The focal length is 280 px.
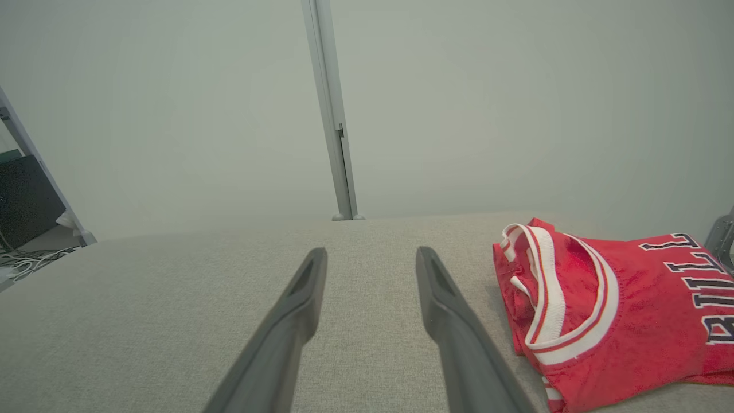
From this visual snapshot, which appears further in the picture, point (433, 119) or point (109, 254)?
point (433, 119)

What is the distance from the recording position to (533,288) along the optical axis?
23.9 cm

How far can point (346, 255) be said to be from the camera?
413 millimetres

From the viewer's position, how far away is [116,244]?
594 mm

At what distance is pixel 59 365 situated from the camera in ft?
0.960

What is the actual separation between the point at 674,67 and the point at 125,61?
1346 millimetres

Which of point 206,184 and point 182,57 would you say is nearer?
point 182,57

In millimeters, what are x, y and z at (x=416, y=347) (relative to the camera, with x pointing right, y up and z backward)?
(48, -113, -265)

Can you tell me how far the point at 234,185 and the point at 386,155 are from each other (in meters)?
0.477

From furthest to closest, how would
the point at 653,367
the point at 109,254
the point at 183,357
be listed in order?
the point at 109,254
the point at 183,357
the point at 653,367

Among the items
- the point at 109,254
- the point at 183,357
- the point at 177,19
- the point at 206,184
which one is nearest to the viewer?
the point at 183,357

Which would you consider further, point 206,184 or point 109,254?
point 206,184

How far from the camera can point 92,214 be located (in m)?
0.980

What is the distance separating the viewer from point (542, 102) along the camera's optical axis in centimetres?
65.2

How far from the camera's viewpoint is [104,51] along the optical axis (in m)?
0.729

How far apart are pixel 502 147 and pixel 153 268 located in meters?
0.783

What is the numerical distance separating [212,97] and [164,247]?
0.456 meters

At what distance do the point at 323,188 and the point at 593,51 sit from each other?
0.726 metres

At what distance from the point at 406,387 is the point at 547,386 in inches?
4.31

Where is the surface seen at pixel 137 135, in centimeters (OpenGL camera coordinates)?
(-67.8, 27.6, -82.7)

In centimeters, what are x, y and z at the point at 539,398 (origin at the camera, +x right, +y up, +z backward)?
(13.7, -13.4, -21.4)

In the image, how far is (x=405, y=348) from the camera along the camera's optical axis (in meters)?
0.265

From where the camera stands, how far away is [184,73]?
0.738 metres
